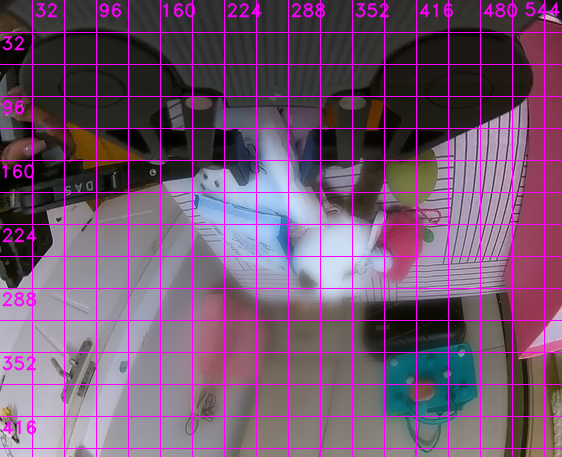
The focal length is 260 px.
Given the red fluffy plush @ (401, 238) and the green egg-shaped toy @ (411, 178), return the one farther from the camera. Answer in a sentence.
In this photo, of the red fluffy plush @ (401, 238) and the green egg-shaped toy @ (411, 178), the more distant one is the red fluffy plush.
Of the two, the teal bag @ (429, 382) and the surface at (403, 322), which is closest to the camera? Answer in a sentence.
Weighing the teal bag @ (429, 382) against the surface at (403, 322) for camera distance, the nearer is the teal bag @ (429, 382).
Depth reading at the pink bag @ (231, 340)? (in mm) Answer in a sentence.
The pink bag @ (231, 340) lies at roughly 836 mm from the camera.
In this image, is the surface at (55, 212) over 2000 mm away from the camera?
No.
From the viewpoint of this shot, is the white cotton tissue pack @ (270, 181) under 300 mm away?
Yes.
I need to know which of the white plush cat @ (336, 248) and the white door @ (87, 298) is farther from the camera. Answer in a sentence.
Given the white plush cat @ (336, 248) and the white door @ (87, 298), the farther one from the lens is the white door.
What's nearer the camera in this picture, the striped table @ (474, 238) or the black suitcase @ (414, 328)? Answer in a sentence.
Between the striped table @ (474, 238) and the black suitcase @ (414, 328), the lens is nearest to the striped table.
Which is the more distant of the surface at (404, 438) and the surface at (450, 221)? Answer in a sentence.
Of the pair the surface at (404, 438) and the surface at (450, 221), the one farther out is the surface at (404, 438).
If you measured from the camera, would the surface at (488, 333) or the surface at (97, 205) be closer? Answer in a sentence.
Comparing the surface at (488, 333) and the surface at (97, 205), the smaller distance from the camera belongs to the surface at (488, 333).
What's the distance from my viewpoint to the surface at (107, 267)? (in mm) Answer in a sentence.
In this image, the depth of the surface at (107, 267) is roughly 850 mm.
